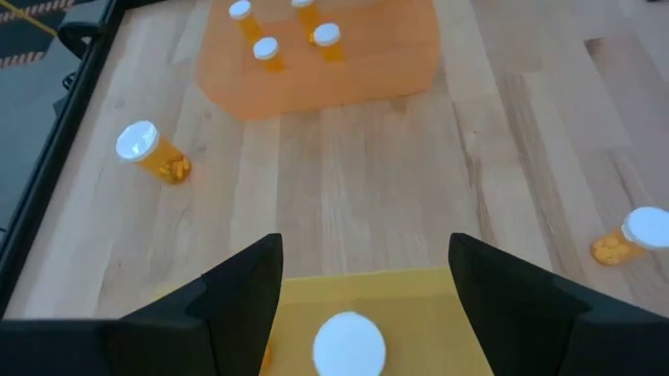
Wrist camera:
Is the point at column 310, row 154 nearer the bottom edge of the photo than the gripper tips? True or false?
False.
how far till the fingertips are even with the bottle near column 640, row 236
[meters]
0.088 m.
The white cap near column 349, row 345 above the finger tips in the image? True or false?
False.
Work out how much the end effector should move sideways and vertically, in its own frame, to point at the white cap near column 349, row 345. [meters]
0.003 m to the left, 0.105 m down.
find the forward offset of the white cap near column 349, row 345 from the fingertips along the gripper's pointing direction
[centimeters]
6.6 cm.
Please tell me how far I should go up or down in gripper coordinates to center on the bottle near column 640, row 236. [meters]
0.041 m down.
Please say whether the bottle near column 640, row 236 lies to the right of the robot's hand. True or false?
True.
